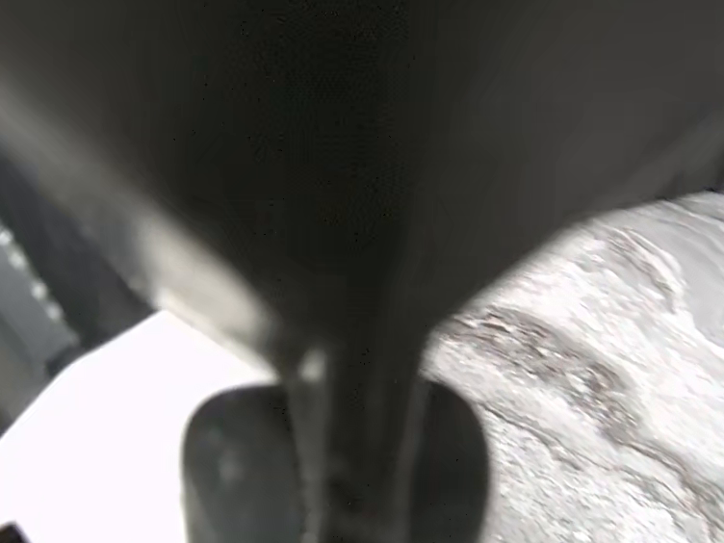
Q: Give the 3D distance separating the surface at 705,235 and the surface at 541,394. Report lengths in m. Tell me briefly.
A: Straight line: 0.203 m.
Q: So how far away from us is the surface at 608,511 in this picture? Report lengths in m. Tell me briefly.
A: 0.250 m from the camera.
Q: Which one is more distant from the lens: the surface at 633,485 or the surface at 705,235? Answer in a sentence.
A: The surface at 705,235 sits farther back.
Q: Estimate the distance that separates the surface at 571,369 and the surface at 513,540. Report lengths in m. Answer in a sentence.
A: It's about 0.104 m.
Q: If I'm looking through this camera, how far away is the surface at 513,540? Report lengths in m. Answer in a sentence.
A: It's roughly 0.234 m from the lens.
Q: distance from the surface at 608,511 to the surface at 633,485? Report lengths in m. Tell me briefly.
A: Approximately 0.019 m.
Q: is the surface at 541,394 further away than 0.4 m from cam
(yes/no)
A: no
